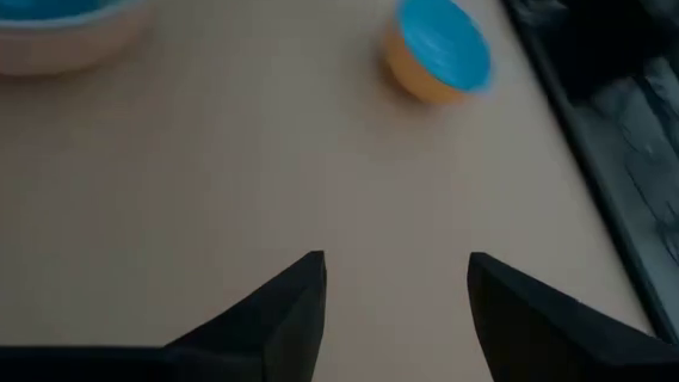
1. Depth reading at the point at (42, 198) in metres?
0.229
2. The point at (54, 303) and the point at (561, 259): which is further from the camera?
point at (561, 259)
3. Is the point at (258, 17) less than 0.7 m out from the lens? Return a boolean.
True
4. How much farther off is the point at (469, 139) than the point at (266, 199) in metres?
0.136
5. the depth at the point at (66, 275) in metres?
0.220
